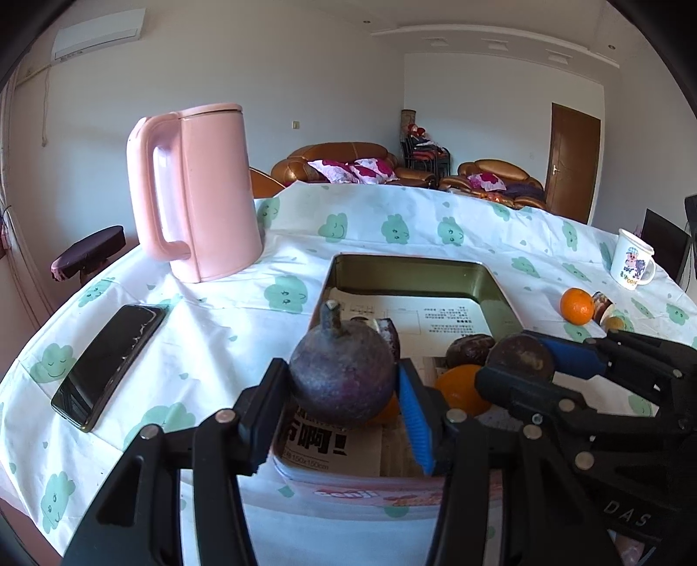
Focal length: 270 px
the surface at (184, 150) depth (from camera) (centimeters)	21.9
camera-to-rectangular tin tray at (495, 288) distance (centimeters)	20.5
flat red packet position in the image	No flat red packet visible.
